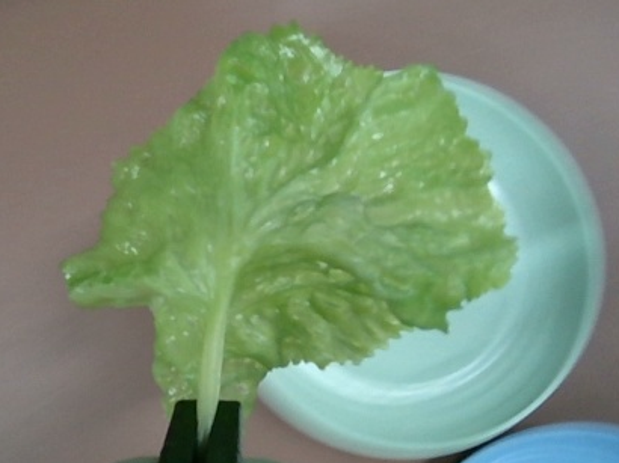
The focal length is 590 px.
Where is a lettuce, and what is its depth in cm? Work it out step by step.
Pixel: (310, 214)
Endpoints: (154, 359), (447, 91)
Size in pixels = sqrt((447 - 154)^2 + (359 - 91)^2) = 397 px
Real size: about 11.9 cm
Distance = focal length * real size / size in pixels = 590 * 11.9 / 397 = 17.7 cm
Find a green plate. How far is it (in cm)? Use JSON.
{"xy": [435, 394], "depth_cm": 30.7}
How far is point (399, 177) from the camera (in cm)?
17.0
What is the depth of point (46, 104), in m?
0.34
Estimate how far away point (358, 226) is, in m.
0.17
